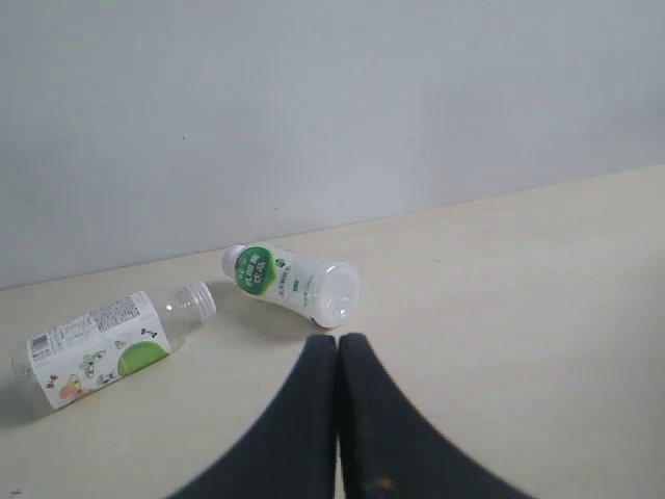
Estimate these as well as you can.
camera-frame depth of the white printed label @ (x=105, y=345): 46 centimetres.
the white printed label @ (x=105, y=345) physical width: 7 centimetres.
